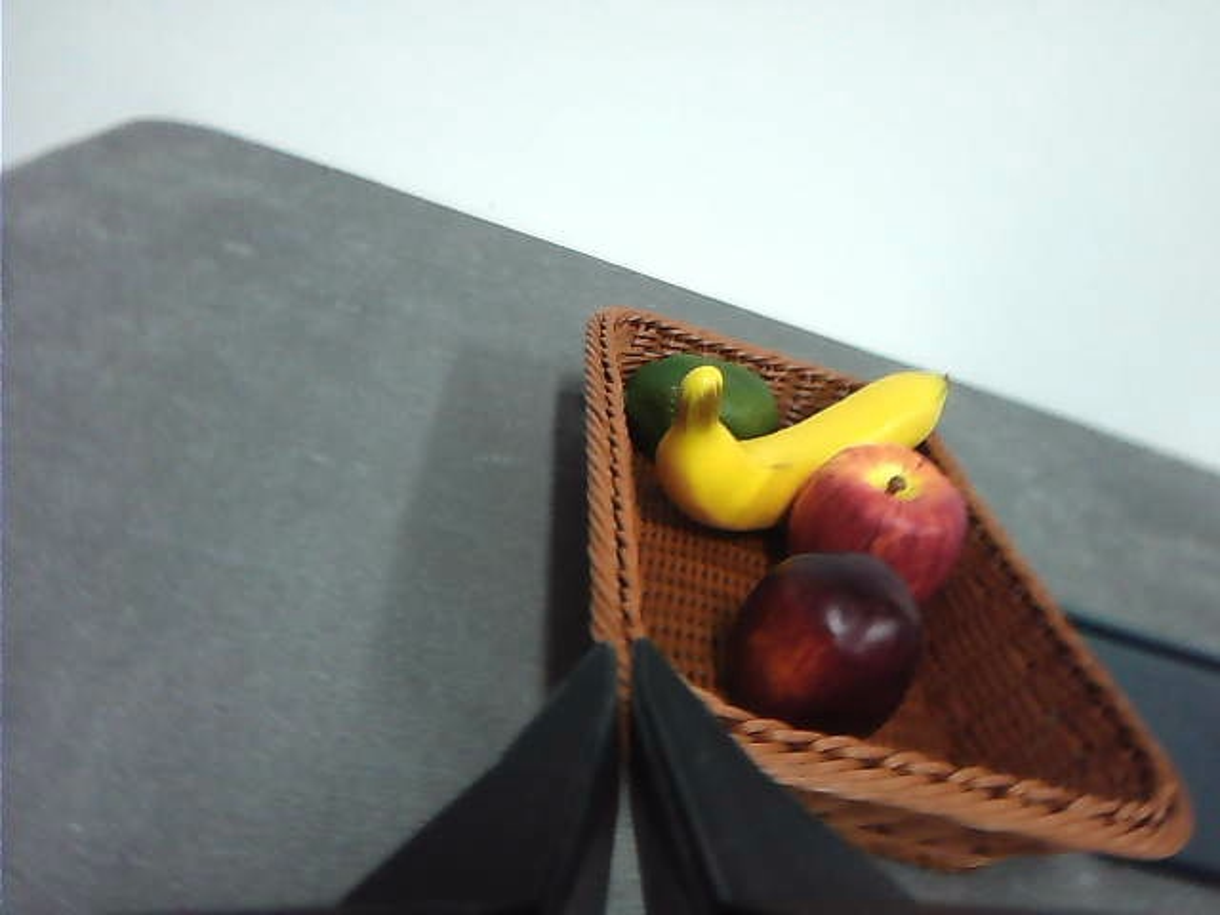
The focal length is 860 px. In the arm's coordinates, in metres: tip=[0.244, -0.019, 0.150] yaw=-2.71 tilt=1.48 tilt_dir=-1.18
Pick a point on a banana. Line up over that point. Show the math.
Banana: pixel (772, 460)
Where the gripper would land: below the picture
Error right in the picture ≈ 0.093 m
Error up in the picture ≈ 0.249 m
Picture right, in the arm's axes = (cos(yaw), sin(yaw)) = (cos(-2.71), sin(-2.71)) = (-0.908, -0.418)
Picture up, in the arm's axes = (-sin(yaw), cos(yaw)) = (0.418, -0.908)
Move = error right × picture right + error up × picture up = 0.093 × (-0.908, -0.418) + 0.249 × (0.418, -0.908) = (0.020, -0.265) m
Target = tip + move = (0.244, -0.019) + (0.020, -0.265) = (0.264, -0.284) m
Distance to move = √(0.020² + (-0.265)²) = 0.266 m
Lined up to begin with (within 0.02 m)? 0.266 ≥ 0.02, so no
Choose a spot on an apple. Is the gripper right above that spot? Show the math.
Apple: pixel (881, 521)
Where the gripper would land: below the picture
Error right in the picture ≈ 0.125 m
Error up in the picture ≈ 0.197 m
Picture right, in the arm's axes = (cos(yaw), sin(yaw)) = (cos(-2.71), sin(-2.71)) = (-0.908, -0.418)
Picture up, in the arm's axes = (-sin(yaw), cos(yaw)) = (0.418, -0.908)
Move = error right × picture right + error up × picture up = 0.125 × (-0.908, -0.418) + 0.197 × (0.418, -0.908) = (-0.031, -0.231) m
Target = tip + move = (0.244, -0.019) + (-0.031, -0.231) = (0.213, -0.250) m
Distance to move = √((-0.031)² + (-0.231)²) = 0.233 m
Lined up (within 0.02 m)? 0.233 ≥ 0.02, so no
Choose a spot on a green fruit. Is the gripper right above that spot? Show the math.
Green fruit: pixel (658, 399)
Where the gripper would land: below the picture
Error right in the picture ≈ 0.040 m
Error up in the picture ≈ 0.286 m
Picture right, in the arm's axes = (cos(yaw), sin(yaw)) = (cos(-2.71), sin(-2.71)) = (-0.908, -0.418)
Picture up, in the arm's axes = (-sin(yaw), cos(yaw)) = (0.418, -0.908)
Move = error right × picture right + error up × picture up = 0.040 × (-0.908, -0.418) + 0.286 × (0.418, -0.908) = (0.083, -0.276) m
Target = tip + move = (0.244, -0.019) + (0.083, -0.276) = (0.327, -0.295) m
Distance to move = √(0.083² + (-0.276)²) = 0.288 m
Lined up (within 0.02 m)? 0.288 ≥ 0.02, so no
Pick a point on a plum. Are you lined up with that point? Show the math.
Plum: pixel (824, 643)
Where the gripper would land: below the picture
Error right in the picture ≈ 0.091 m
Error up in the picture ≈ 0.126 m
Picture right, in the arm's axes = (cos(yaw), sin(yaw)) = (cos(-2.71), sin(-2.71)) = (-0.908, -0.418)
Picture up, in the arm's axes = (-sin(yaw), cos(yaw)) = (0.418, -0.908)
Move = error right × picture right + error up × picture up = 0.091 × (-0.908, -0.418) + 0.126 × (0.418, -0.908) = (-0.030, -0.152) m
Target = tip + move = (0.244, -0.019) + (-0.030, -0.152) = (0.214, -0.171) m
Distance to move = √((-0.030)² + (-0.152)²) = 0.155 m
Lined up (within 0.02 m)? 0.155 ≥ 0.02, so no
